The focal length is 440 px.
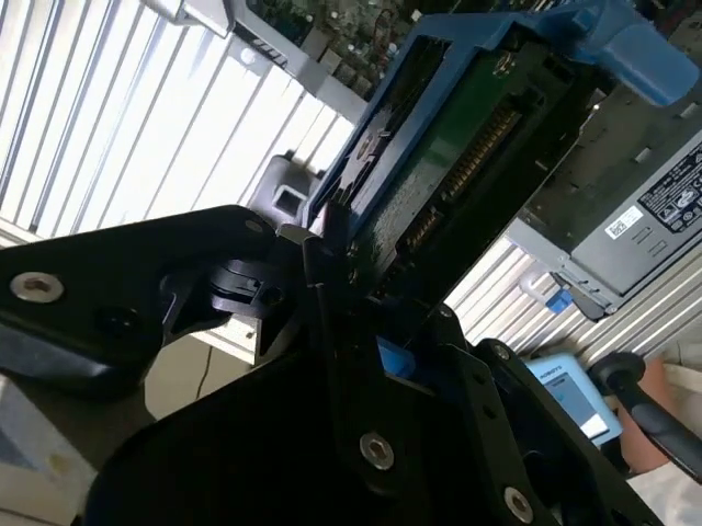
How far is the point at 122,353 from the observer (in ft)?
0.212

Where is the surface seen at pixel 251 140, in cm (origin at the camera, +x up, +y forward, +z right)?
(12.5, 45.0, -10.1)

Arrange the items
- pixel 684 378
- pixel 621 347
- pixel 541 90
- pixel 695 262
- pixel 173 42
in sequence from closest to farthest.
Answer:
pixel 541 90
pixel 173 42
pixel 695 262
pixel 621 347
pixel 684 378

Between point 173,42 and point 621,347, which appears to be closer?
point 173,42

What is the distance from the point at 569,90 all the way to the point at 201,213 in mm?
88

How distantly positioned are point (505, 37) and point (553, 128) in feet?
0.091

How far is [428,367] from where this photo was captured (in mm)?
110

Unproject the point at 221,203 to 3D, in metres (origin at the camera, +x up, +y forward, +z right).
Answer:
(0.064, 0.485, -0.143)

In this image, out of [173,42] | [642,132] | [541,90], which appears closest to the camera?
[541,90]

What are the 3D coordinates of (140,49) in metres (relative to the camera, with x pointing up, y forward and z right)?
(0.200, 0.407, -0.197)

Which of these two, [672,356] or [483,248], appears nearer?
[483,248]

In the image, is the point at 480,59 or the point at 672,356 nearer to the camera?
the point at 480,59

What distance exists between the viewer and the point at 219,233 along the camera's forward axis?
101 millimetres

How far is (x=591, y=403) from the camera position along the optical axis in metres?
0.607

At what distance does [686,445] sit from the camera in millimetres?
522

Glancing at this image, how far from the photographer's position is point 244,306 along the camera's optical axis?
0.107 meters

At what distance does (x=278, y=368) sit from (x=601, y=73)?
0.300 ft

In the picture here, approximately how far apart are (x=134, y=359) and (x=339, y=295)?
0.048 metres

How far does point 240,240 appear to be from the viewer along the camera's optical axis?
0.335ft

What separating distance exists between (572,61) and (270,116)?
38.1 centimetres

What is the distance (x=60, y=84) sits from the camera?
0.424m

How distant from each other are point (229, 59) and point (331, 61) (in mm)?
106

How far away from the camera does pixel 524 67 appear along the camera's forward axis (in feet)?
0.318
